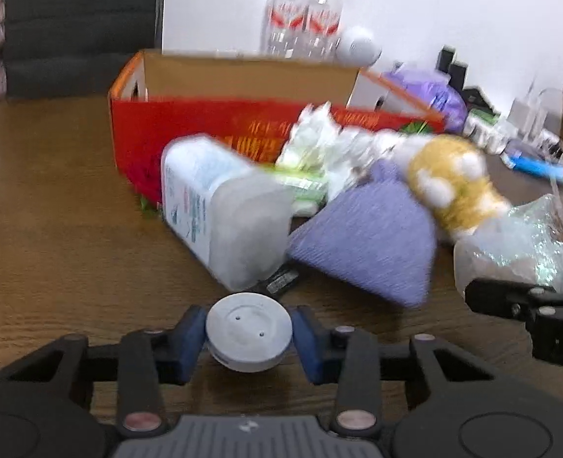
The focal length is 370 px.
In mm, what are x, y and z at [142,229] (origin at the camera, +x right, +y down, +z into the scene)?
(-97, 0, 245)

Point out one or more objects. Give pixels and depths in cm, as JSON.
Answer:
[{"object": "grey round cap", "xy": [250, 337], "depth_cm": 13.5}]

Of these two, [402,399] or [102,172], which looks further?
[102,172]

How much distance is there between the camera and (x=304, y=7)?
0.539 metres

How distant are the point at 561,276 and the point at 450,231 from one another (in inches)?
5.55

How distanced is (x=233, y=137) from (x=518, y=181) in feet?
1.365

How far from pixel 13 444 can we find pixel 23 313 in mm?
160

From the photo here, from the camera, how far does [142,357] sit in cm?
8.3

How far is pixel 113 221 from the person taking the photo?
0.808ft

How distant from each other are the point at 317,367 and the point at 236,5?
638 mm

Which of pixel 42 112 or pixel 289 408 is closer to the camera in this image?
pixel 289 408

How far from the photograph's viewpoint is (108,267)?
0.210 metres

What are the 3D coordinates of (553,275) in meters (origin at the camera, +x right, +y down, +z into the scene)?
(0.117, 0.020, 0.124)

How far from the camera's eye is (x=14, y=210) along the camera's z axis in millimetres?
235

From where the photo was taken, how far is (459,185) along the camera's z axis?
0.776ft

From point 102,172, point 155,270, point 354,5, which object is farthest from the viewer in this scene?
point 354,5

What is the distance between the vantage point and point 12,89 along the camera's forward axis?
0.437 m

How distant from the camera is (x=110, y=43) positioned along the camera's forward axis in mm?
449
